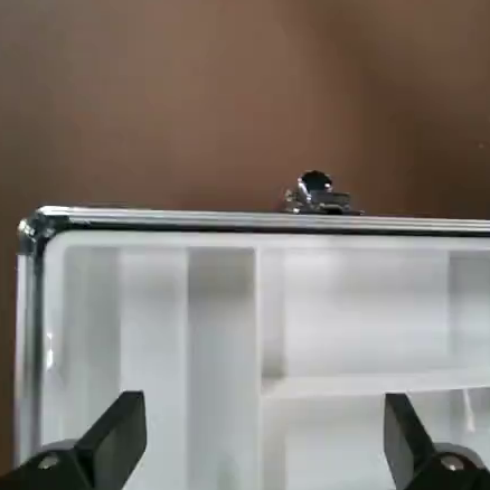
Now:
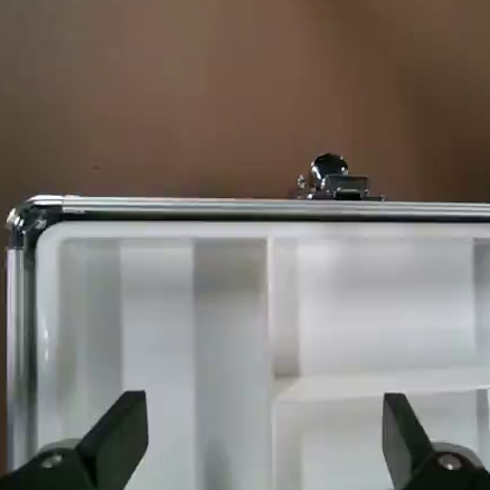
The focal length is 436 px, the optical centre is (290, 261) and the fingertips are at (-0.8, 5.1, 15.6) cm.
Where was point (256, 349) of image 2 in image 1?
[246, 351]
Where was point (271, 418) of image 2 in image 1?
[258, 416]
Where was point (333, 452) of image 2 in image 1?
[317, 449]
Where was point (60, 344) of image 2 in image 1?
[64, 344]
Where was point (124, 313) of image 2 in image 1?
[123, 316]
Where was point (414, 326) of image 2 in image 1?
[393, 331]
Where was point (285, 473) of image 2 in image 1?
[271, 468]
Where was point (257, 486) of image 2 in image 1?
[244, 480]
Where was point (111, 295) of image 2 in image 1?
[111, 299]
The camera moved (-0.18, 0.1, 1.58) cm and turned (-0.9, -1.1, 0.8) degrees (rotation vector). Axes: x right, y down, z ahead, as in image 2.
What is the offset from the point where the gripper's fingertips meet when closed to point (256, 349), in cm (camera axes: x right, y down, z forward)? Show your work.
Same point in image 1: (246, 351)
Lens distortion: small
Without the rotation = (246, 351) rotated by (0.9, 1.1, -0.8) degrees = (256, 344)
Parallax in y = 344 - 349 = -5 px, too small to triangulate
Estimated depth ≈ 20.3 cm
Right of the camera = (x - centre x) · depth / focal length = (256 - 290) · 20.3 / 436 = -1.6 cm
Down from the camera = (y - centre y) · depth / focal length = (349 - 261) · 20.3 / 436 = 4.1 cm
From the fingertips = (right, down, depth) - fingertips = (-1.6, 4.1, 20.3) - (-0.8, 5.1, 15.6) = (-0.8, -1.0, 4.7) cm
Would the fingertips close on that exact spot? no
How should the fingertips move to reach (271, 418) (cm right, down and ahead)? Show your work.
Same point in image 1: (258, 416)
Lens distortion: small
Without the rotation = (258, 416) rotated by (0.9, 1.1, -0.8) degrees = (269, 409)
Parallax in y = 409 - 418 = -9 px, too small to triangulate
Estimated depth ≈ 19.7 cm
Right of the camera = (x - centre x) · depth / focal length = (271 - 290) · 19.7 / 436 = -0.9 cm
Down from the camera = (y - centre y) · depth / focal length = (418 - 261) · 19.7 / 436 = 7.1 cm
From the fingertips = (right, down, depth) - fingertips = (-0.9, 7.1, 19.7) - (-0.8, 5.1, 15.6) = (-0.1, 2.0, 4.1) cm
Would the fingertips close on that exact spot? no
